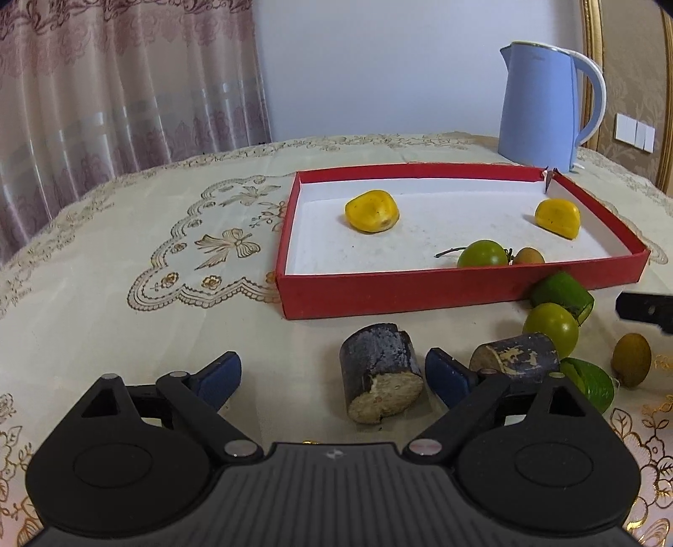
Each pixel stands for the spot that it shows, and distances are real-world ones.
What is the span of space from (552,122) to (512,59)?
0.132 meters

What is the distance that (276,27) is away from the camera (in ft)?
3.181

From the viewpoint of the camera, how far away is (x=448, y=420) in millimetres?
70

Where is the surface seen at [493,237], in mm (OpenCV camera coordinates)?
(141, -38, 255)

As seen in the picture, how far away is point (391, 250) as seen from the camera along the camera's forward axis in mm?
246

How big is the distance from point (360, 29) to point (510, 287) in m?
1.197

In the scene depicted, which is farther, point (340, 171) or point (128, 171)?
point (128, 171)

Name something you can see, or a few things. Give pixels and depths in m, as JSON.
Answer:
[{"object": "blue kettle", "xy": [542, 105], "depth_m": 0.381}, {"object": "embroidered tablecloth", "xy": [126, 274], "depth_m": 0.254}, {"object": "small brown fruit", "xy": [528, 256], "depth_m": 0.192}, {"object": "red tray", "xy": [395, 290], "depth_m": 0.179}, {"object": "green round fruit", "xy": [550, 328], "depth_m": 0.133}]

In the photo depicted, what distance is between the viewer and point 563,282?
16.0cm

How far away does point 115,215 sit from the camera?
38.8 centimetres

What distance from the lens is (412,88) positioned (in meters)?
1.008

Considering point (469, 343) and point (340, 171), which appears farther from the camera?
point (340, 171)

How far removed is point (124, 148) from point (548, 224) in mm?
1050

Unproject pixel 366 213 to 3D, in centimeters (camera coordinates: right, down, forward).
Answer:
(2.7, -5.6, 26.1)

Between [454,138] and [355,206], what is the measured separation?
0.450m

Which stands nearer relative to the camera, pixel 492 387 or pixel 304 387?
pixel 492 387

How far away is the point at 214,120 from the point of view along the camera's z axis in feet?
3.441

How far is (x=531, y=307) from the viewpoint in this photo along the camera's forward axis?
18.3 centimetres
